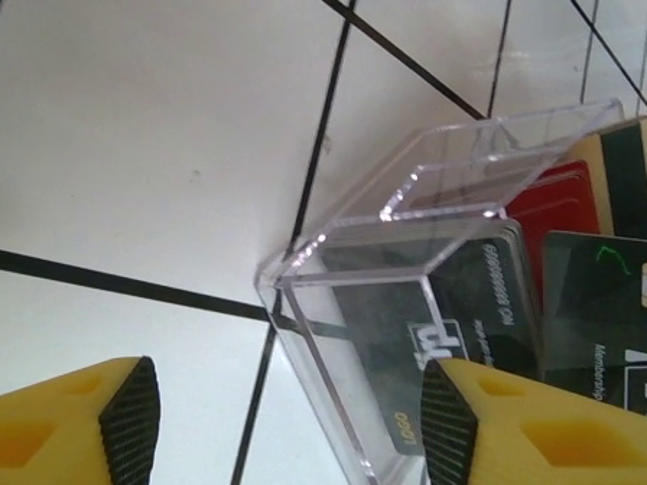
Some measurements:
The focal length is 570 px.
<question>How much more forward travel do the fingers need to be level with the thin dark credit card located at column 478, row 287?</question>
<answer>Looks like 0.056 m.</answer>
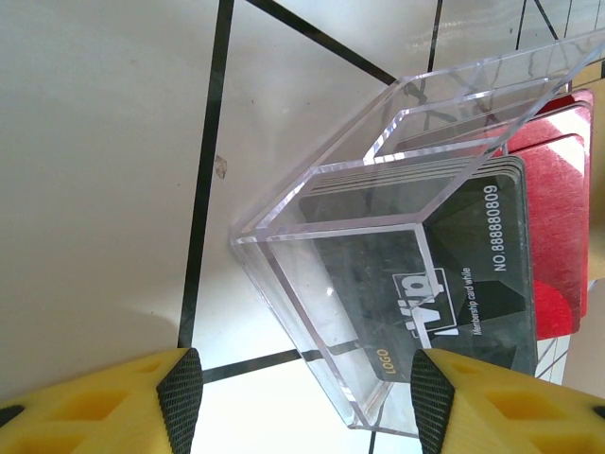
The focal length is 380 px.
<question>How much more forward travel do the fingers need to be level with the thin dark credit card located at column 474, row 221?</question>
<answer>Looks like 0.023 m.</answer>
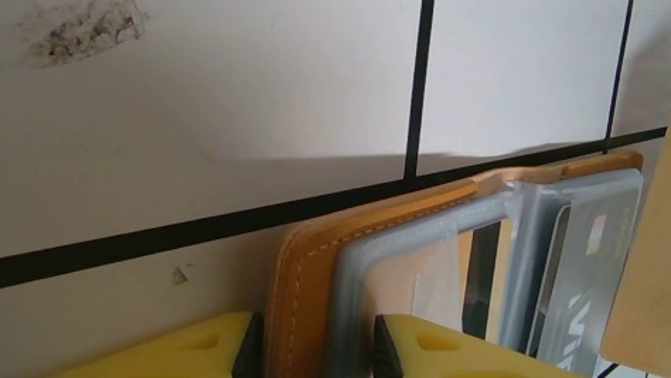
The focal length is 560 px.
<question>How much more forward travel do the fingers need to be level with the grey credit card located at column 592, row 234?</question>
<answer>Looks like 0.058 m.</answer>
